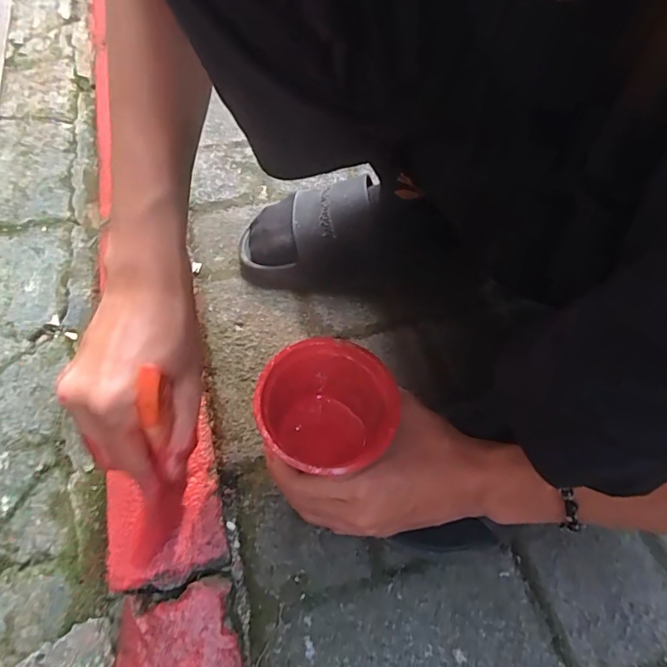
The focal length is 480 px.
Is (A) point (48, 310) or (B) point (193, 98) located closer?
(B) point (193, 98)

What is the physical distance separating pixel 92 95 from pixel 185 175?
20.24 inches

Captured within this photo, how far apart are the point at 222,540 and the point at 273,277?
0.255m

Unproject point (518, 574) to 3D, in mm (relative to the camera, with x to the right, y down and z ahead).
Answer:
(141, 184, 370)

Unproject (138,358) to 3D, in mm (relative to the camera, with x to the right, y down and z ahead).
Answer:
(-110, 14, 274)

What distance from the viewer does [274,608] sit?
0.357 m

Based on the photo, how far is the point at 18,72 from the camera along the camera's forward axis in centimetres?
73.4

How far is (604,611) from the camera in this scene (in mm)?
358

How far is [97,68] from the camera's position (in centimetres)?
73.3

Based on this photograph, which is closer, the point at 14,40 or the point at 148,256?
the point at 148,256

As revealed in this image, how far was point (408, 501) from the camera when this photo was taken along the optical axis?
0.307 meters

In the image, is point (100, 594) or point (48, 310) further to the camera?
point (48, 310)

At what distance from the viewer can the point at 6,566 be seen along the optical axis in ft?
1.241

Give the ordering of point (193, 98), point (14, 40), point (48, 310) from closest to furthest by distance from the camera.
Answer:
point (193, 98) → point (48, 310) → point (14, 40)

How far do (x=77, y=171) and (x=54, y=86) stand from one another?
204mm

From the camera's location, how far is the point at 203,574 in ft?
1.197

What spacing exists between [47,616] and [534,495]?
1.167ft

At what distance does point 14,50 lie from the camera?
762mm

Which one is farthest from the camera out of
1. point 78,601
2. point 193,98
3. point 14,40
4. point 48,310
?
point 14,40

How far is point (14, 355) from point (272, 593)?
0.333 meters

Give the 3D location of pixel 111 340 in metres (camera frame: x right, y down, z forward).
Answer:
(-0.128, 0.004, 0.278)

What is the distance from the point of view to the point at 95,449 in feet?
0.924

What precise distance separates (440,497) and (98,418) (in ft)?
0.702
